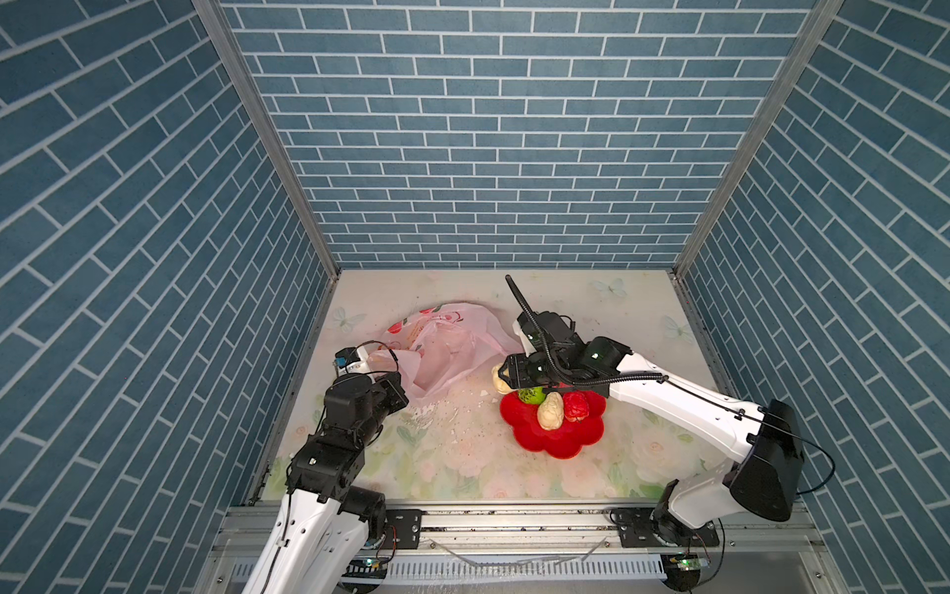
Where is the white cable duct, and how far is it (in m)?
(625, 564), 0.718 m
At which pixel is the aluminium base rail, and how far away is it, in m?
(760, 560), 0.763 m
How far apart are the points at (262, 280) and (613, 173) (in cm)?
95.0
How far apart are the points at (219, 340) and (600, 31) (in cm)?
100.7
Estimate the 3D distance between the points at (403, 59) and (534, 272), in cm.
69.8
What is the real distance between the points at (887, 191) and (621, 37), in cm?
56.0
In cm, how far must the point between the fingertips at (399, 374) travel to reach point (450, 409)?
22.0
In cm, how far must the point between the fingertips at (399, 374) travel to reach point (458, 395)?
23.3
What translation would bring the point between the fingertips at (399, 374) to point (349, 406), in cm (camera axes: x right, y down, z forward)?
-1.3, 0.0, -23.4
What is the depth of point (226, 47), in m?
0.746
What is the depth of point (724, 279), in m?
1.052
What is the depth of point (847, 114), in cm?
68.4
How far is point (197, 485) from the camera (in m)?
0.690
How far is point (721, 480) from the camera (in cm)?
52.3
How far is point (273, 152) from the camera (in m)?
0.918
